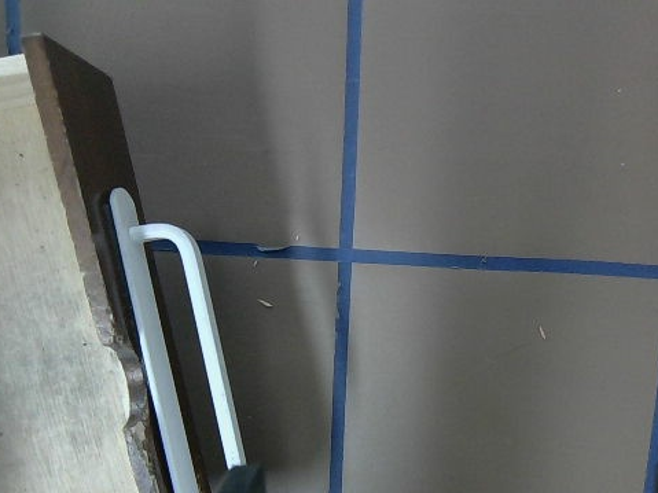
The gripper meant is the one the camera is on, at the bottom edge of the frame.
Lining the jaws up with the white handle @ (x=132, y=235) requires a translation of 15.5 cm left and 4.9 cm up.
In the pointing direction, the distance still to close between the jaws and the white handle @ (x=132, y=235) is 17.2 cm.
